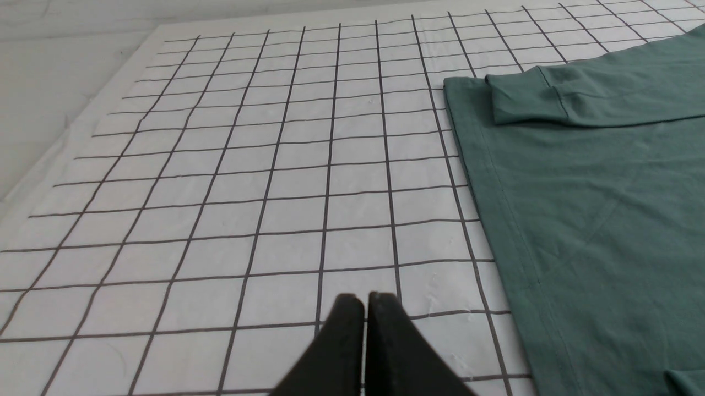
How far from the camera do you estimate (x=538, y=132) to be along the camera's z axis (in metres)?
0.409

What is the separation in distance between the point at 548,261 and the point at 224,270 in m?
0.203

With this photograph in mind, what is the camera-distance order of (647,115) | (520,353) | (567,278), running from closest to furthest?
(520,353) → (567,278) → (647,115)

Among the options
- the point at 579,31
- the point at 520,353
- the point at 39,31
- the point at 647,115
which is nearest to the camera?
the point at 520,353

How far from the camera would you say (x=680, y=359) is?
246 mm

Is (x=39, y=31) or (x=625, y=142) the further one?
(x=39, y=31)

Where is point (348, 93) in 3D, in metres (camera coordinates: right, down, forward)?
(-0.007, -0.114, 0.508)

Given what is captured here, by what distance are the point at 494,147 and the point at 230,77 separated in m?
0.318

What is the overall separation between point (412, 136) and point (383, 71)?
0.140 meters

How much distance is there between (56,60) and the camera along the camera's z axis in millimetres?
672

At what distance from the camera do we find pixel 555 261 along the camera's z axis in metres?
0.301

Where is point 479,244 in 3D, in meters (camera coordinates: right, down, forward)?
(0.080, 0.026, 0.320)

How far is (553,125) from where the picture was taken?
415 millimetres

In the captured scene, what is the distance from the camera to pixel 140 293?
12.45 inches

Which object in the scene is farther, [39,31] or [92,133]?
[39,31]

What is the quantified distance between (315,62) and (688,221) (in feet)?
1.330

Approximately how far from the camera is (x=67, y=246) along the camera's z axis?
35.9cm

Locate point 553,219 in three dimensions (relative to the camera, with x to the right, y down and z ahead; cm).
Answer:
(13.1, 1.0, 33.1)

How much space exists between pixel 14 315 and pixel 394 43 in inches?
18.34

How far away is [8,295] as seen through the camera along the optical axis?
0.327 metres

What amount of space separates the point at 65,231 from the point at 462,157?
0.308 m

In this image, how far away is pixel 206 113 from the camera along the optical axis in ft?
1.643

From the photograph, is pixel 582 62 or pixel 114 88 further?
pixel 114 88
